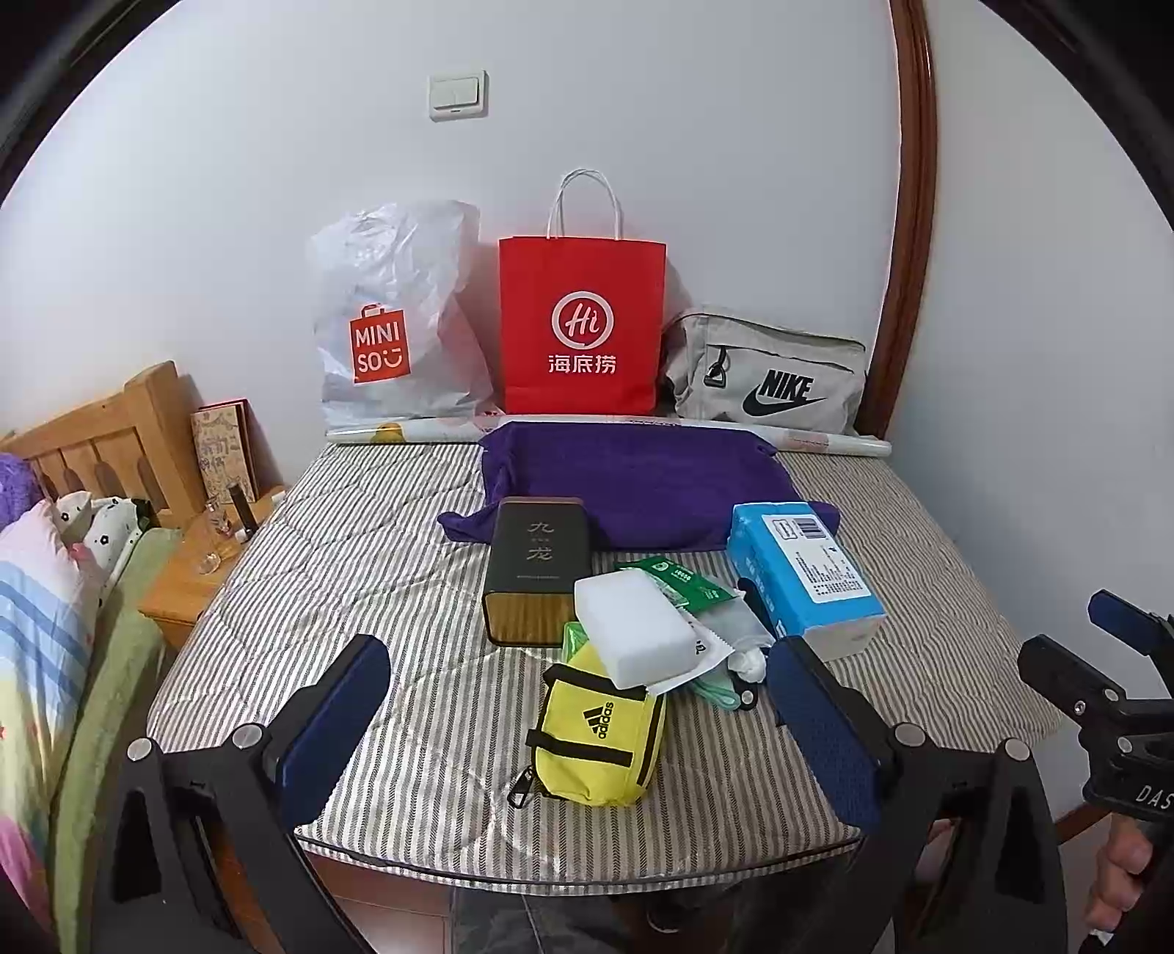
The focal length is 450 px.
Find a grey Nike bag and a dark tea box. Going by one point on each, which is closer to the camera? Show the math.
Grey Nike bag: pixel (727, 365), depth ≈ 62.1 cm
Dark tea box: pixel (540, 551), depth ≈ 34.3 cm
Compare the depths: 34.3 < 62.1
Closer: dark tea box
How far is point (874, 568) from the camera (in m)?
0.429
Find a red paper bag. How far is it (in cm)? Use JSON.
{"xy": [580, 303], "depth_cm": 57.4}
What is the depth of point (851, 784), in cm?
6.1
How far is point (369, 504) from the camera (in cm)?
49.2
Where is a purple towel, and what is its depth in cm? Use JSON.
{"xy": [654, 488], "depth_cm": 53.1}
